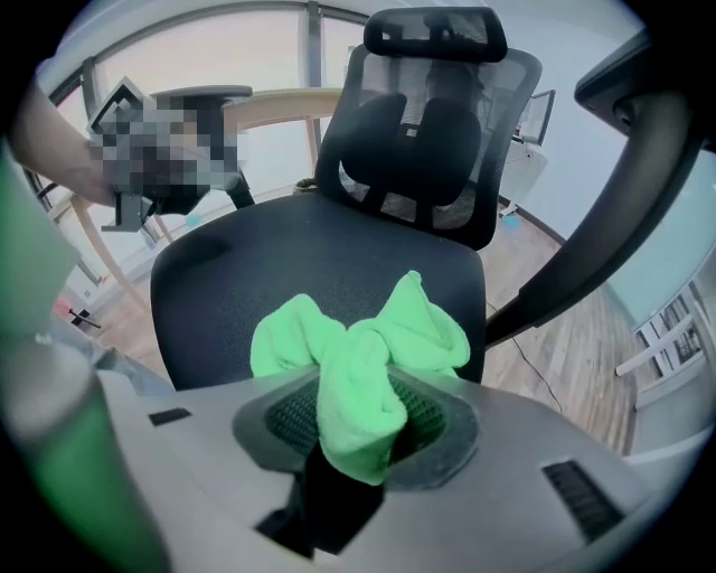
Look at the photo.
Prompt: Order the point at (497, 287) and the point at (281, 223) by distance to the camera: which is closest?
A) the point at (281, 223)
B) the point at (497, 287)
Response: A

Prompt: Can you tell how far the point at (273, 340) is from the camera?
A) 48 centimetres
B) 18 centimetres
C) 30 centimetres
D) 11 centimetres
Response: D

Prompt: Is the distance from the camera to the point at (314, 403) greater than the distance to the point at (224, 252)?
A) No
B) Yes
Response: A

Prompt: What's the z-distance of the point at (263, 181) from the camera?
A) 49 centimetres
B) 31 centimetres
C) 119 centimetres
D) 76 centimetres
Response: C

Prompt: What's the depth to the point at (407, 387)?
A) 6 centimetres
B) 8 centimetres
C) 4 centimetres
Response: B

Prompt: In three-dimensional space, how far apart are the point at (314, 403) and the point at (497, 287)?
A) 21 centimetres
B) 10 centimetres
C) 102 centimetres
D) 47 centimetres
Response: C

